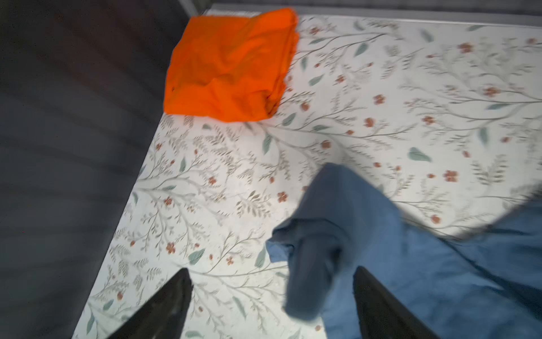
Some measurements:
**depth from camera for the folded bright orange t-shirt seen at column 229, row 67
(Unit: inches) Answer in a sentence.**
Relative to the camera, the folded bright orange t-shirt seen at column 229, row 67 sits at a depth of 13.8 inches.

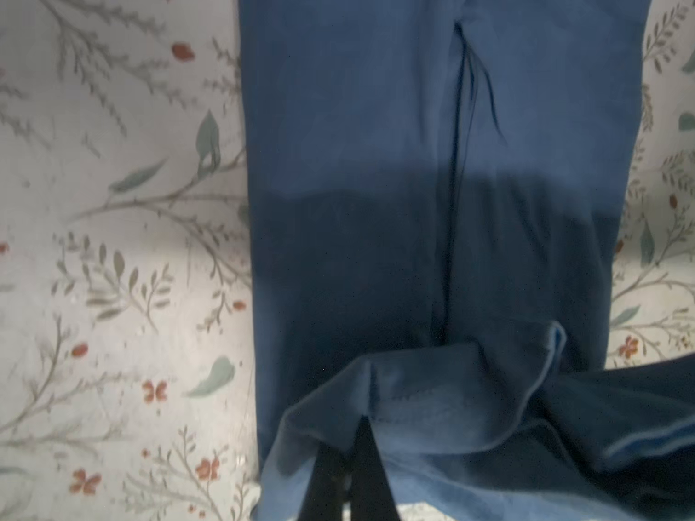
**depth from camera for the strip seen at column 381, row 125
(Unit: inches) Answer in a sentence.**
Relative to the camera, the strip seen at column 381, row 125 sits at a depth of 6.0 inches.

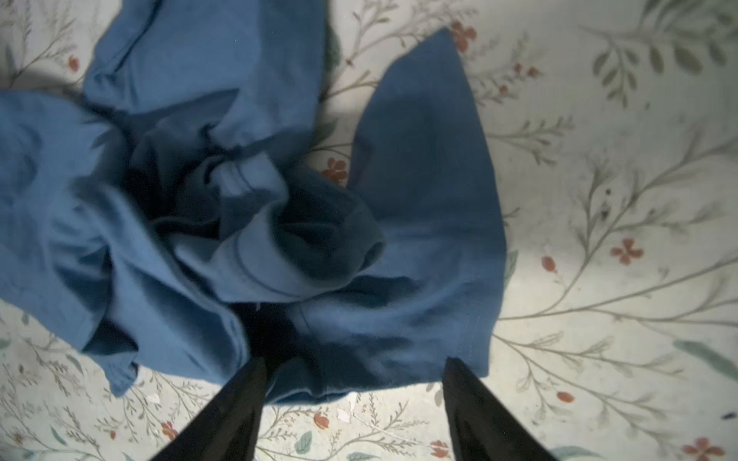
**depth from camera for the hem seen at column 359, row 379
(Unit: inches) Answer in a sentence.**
Relative to the camera, the hem seen at column 359, row 379 sits at a depth of 5.8 inches.

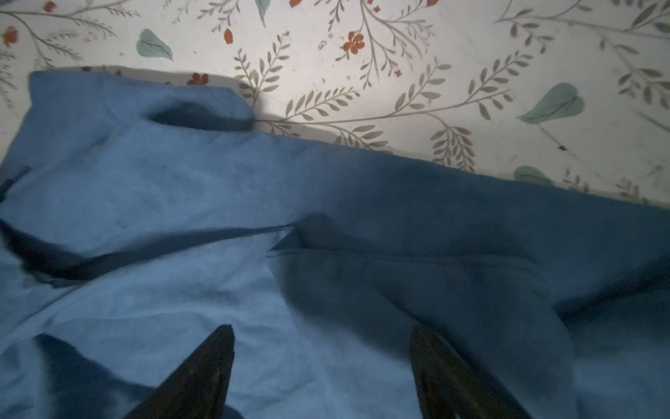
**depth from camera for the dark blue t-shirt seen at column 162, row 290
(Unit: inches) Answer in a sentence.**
Relative to the camera, the dark blue t-shirt seen at column 162, row 290 sits at a depth of 5.4 inches.

